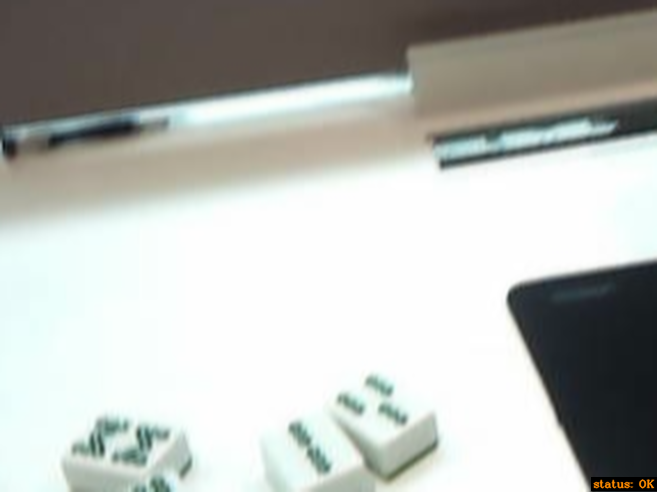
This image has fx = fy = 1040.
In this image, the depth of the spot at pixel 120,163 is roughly 81.2 cm.
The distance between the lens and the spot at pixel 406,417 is 46.6 cm.
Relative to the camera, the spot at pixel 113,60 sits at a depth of 79.5 cm.
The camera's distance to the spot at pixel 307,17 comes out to 78.6 cm.
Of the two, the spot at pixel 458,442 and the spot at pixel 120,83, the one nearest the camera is the spot at pixel 458,442.
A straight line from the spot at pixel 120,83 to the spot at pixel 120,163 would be 6.0 cm long.
